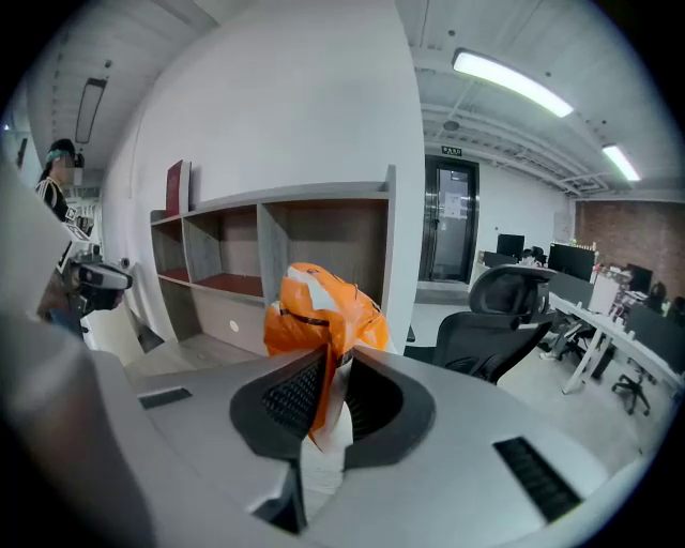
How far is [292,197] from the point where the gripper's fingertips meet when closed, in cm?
26.8

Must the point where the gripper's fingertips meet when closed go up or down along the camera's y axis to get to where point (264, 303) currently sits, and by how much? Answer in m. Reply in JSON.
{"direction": "down", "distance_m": 0.026}

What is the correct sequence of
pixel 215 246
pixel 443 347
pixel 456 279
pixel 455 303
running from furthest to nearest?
pixel 456 279
pixel 455 303
pixel 215 246
pixel 443 347

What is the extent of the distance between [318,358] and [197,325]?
0.937 m

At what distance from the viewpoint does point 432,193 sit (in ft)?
8.633

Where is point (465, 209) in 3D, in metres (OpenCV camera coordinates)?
(2.411, -1.154, 2.551)

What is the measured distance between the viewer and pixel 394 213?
0.819 ft

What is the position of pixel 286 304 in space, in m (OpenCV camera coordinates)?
(-0.040, 0.026, 0.116)

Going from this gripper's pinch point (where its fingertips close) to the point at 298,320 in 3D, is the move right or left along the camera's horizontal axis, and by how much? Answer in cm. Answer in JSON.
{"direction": "left", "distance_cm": 2.3}

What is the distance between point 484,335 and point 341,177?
2.099ft

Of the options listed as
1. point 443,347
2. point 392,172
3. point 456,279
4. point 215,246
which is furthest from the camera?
point 456,279

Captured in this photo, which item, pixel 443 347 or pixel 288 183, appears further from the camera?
pixel 443 347

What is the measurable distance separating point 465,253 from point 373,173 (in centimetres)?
337.3

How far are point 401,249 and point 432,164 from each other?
129.51 inches

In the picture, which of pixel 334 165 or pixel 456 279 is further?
pixel 456 279

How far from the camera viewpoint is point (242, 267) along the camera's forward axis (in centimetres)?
50.1

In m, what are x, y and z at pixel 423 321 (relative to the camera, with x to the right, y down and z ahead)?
(1.293, 0.814, 2.275)

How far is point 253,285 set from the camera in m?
0.423

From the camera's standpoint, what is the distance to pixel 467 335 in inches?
15.94

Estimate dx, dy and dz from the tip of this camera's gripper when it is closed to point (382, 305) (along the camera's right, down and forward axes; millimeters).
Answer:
(86, 14, 182)

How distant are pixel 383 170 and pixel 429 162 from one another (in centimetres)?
321.8

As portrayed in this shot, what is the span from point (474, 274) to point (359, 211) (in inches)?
134.78

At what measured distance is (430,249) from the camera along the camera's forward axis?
2.874 metres

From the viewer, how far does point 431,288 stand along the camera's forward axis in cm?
292.9

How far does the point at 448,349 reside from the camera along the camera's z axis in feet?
1.458

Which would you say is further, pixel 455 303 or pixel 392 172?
pixel 455 303

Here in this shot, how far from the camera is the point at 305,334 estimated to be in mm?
107
